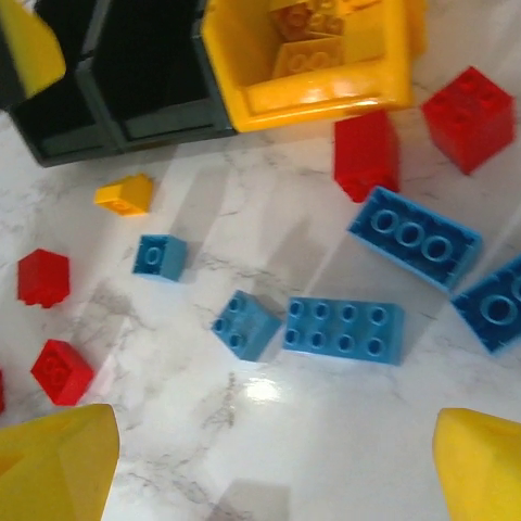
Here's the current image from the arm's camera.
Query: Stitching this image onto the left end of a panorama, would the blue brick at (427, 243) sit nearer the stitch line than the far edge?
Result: Yes
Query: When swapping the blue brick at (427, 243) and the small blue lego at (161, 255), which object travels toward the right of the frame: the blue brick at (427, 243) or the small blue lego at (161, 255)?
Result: The small blue lego
